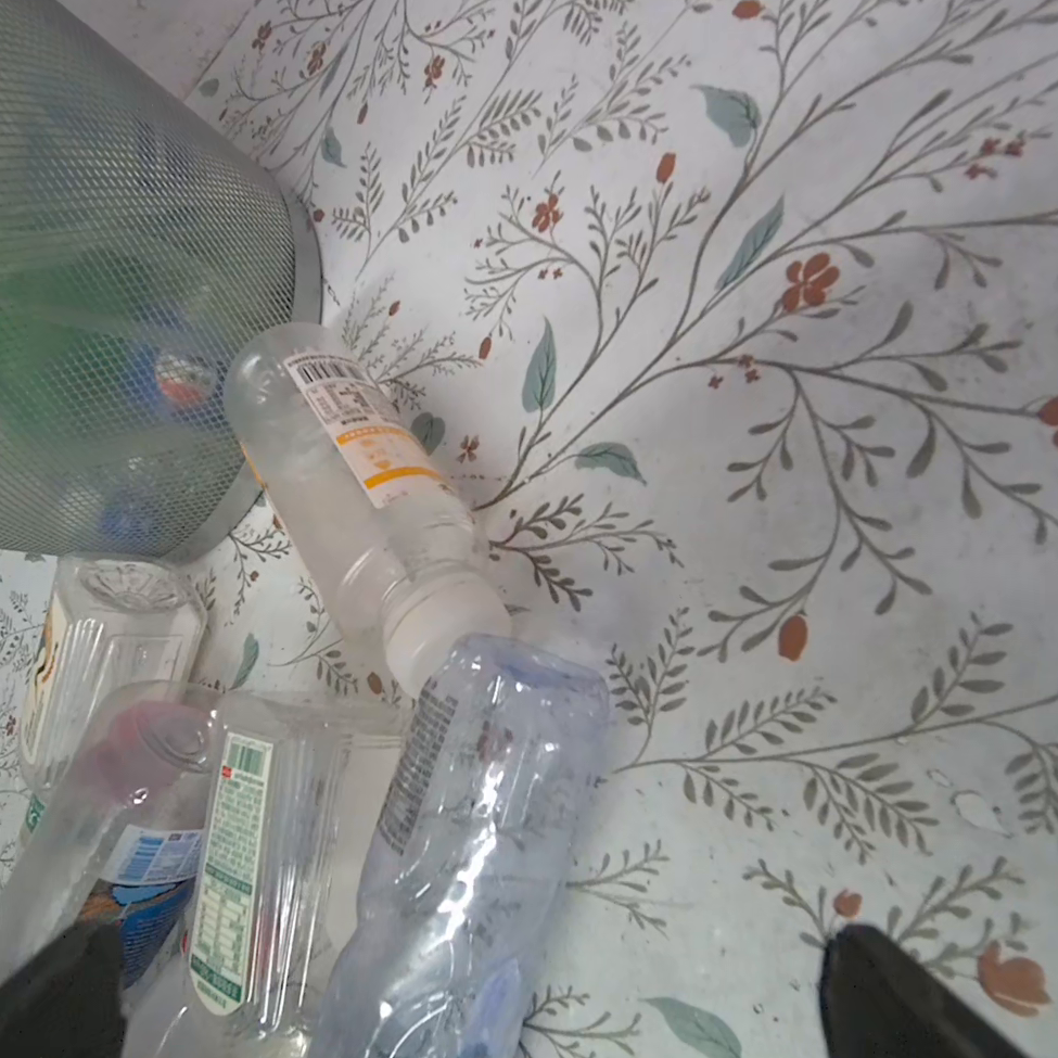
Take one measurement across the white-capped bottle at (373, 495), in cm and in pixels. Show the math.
True size: about 5.3 cm
Edge pixels: (292, 541), (435, 462)
Apparent size = sqrt((435 - 292)^2 + (541 - 462)^2) = 163 px
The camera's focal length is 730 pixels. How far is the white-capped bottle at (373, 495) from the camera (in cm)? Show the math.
Distance from the camera = focal length * true size / apparent size = 730 * 5.3 / 163 = 23.7 cm
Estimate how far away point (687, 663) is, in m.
0.21
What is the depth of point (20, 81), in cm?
24.9
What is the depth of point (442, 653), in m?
0.21
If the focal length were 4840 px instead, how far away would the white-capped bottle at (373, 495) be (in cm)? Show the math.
Distance from the camera = focal length * true size / apparent size = 4840 * 5.3 / 163 = 157.4 cm
